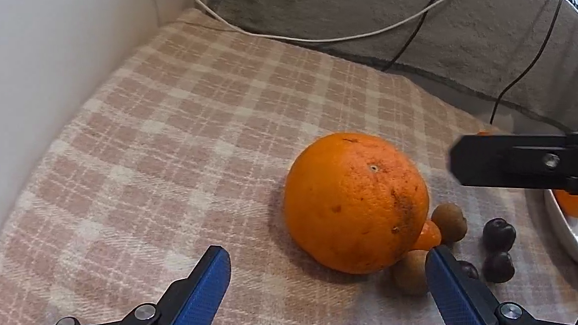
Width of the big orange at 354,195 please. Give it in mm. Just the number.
68
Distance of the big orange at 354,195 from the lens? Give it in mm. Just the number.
127
